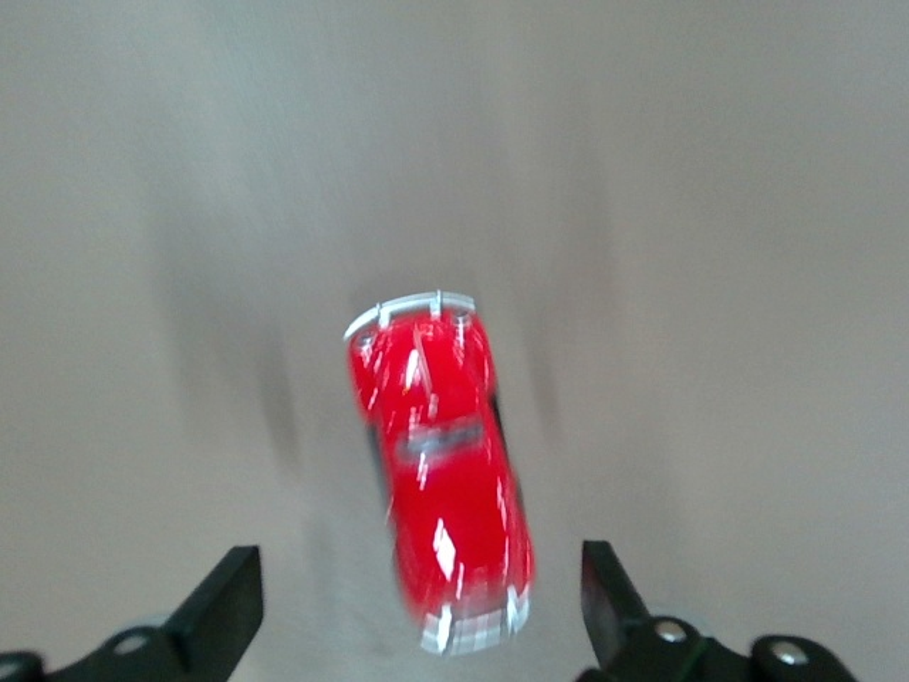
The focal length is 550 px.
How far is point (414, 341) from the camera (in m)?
0.164
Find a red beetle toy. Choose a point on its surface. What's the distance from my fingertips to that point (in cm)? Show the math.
Where the fingertips would meet: at (424, 555), depth ≈ 16.4 cm
Red beetle toy: at (418, 348), depth ≈ 16.4 cm
Ahead = object depth − fingertip depth = 16.4 − 16.4 = 0.0 cm
Right of the fingertips ≈ -0.2 cm
Down from the fingertips ≈ -6.2 cm
Straight-line distance = √(ahead² + right² + down²) = √(0.0² + (-0.2)² + (-6.2)²) = 6.2 cm
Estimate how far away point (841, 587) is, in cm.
22.0
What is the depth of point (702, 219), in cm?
20.4
